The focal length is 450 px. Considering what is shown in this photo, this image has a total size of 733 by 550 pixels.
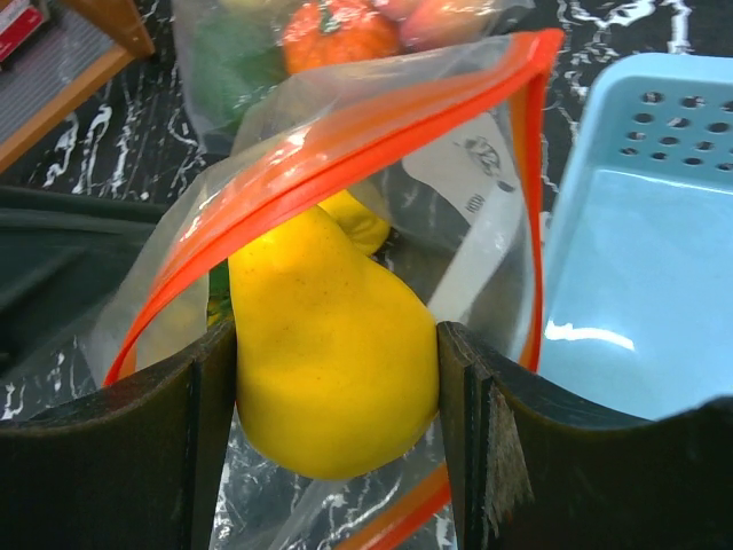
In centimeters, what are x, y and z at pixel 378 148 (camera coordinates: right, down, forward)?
(0.2, -2.9, 10.0)

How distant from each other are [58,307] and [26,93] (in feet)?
1.333

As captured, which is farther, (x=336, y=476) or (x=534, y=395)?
(x=336, y=476)

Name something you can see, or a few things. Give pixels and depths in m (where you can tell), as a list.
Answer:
- yellow pear (326,298): 0.120 m
- bag (487,218)

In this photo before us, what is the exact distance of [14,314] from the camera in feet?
0.512

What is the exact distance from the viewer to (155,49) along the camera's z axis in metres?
0.396

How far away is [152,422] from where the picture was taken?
0.076m

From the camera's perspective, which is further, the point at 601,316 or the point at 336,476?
the point at 601,316

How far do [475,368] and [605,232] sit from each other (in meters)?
0.189

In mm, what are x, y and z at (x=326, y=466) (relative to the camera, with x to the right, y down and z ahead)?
(-11, 50, 119)

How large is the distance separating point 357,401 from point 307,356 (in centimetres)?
1.7

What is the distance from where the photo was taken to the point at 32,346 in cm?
16.2

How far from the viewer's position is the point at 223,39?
281 millimetres

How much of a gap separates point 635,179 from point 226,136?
25.0 cm

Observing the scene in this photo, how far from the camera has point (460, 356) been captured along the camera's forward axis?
0.114 meters

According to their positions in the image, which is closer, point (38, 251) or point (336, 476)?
point (336, 476)

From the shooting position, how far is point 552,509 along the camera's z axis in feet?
0.219

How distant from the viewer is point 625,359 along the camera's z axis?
23.7 cm
